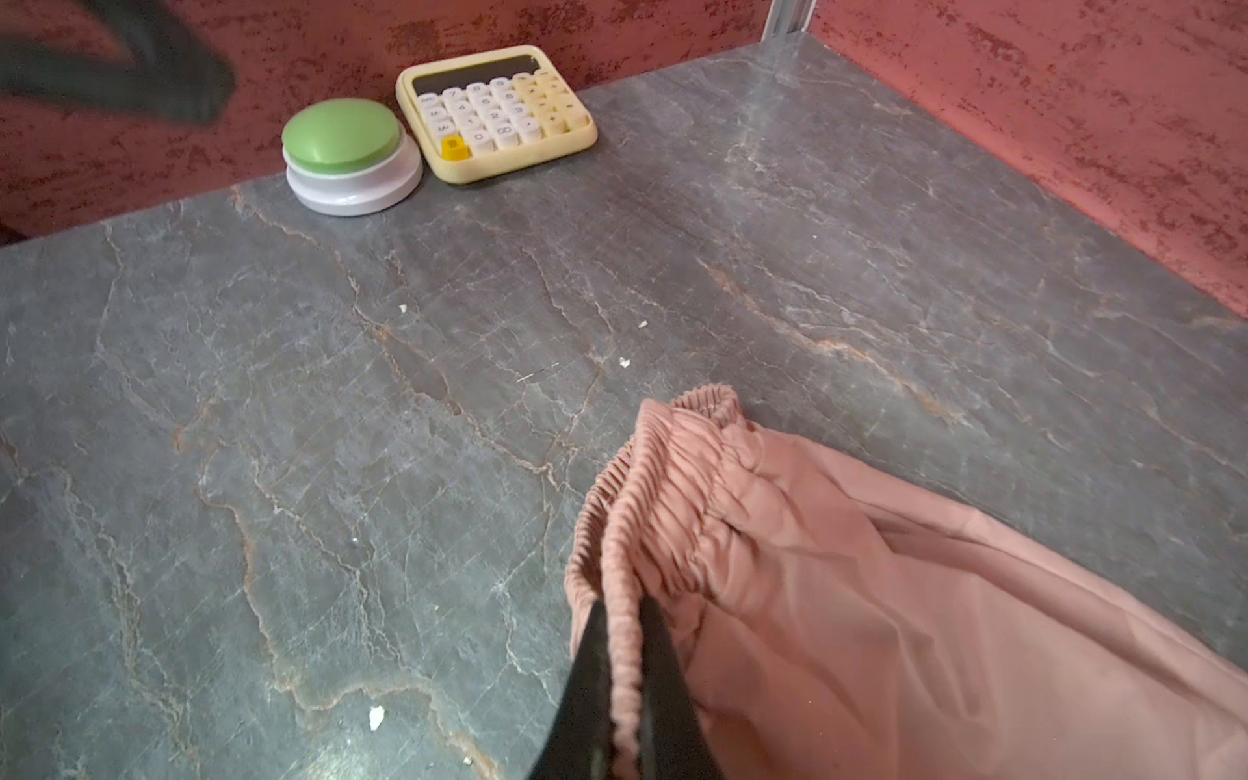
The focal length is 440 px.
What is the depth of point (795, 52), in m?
0.457
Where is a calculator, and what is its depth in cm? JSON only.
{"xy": [496, 115], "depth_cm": 32.4}
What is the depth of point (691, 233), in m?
0.309
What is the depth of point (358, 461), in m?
0.215
